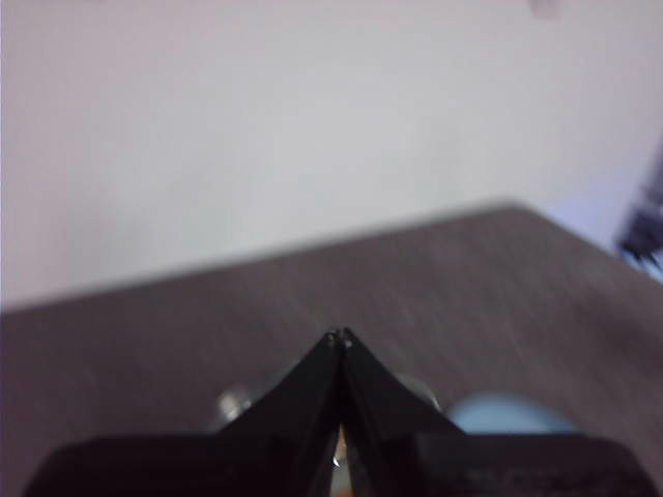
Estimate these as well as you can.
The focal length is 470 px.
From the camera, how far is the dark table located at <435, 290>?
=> Depth: 33.5 inches.
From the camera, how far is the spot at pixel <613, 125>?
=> Depth: 46.8 inches.
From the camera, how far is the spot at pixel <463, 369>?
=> Depth: 27.5 inches.
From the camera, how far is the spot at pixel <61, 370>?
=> Depth: 24.9 inches.
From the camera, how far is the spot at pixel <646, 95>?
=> Depth: 46.5 inches.
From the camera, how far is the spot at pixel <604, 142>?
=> Depth: 47.4 inches.
